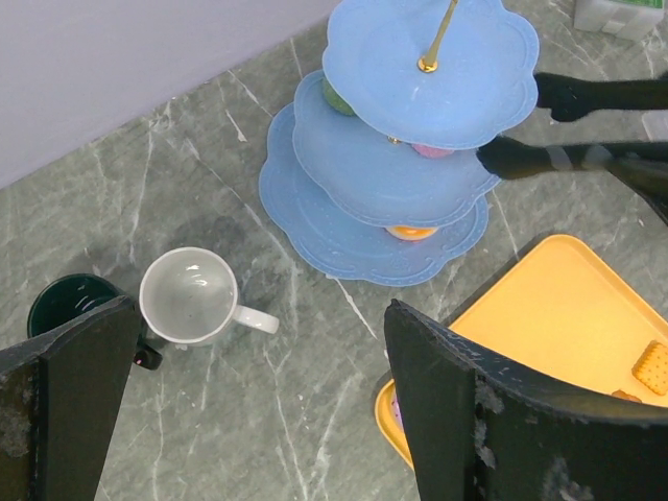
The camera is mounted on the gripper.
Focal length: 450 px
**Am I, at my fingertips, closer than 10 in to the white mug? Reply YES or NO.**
NO

